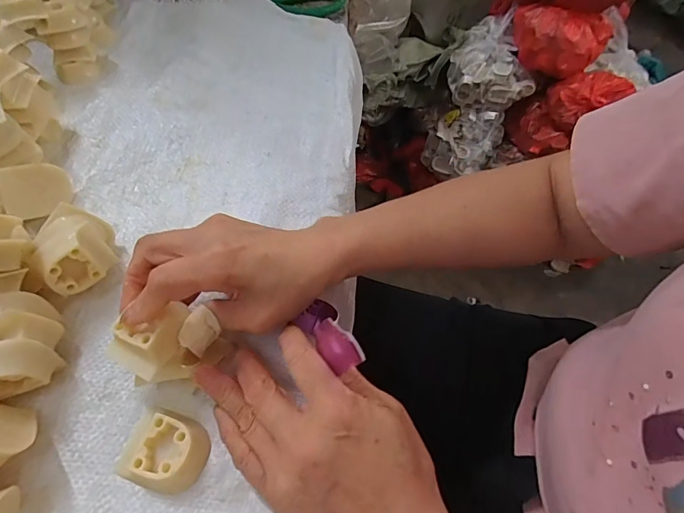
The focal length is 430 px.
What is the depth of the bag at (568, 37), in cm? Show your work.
Edges: (512, 33), (613, 33)
Real size ~ 24.1 cm
Size in the image = 613 - 512 = 101 px
Distance from the camera = focal length * real size / size in the image = 430 * 24.1 / 101 = 102.6 cm
